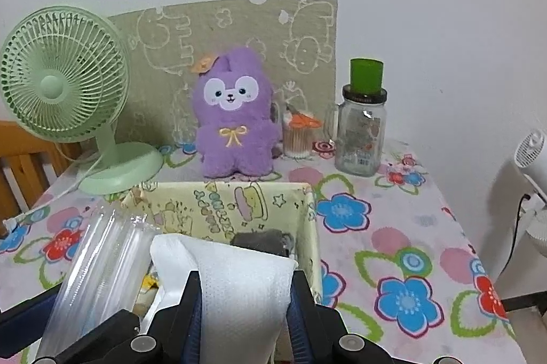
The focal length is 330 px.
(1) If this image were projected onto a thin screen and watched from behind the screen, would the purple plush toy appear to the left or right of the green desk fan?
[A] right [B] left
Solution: [B] left
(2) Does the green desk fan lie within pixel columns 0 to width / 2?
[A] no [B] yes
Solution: [B] yes
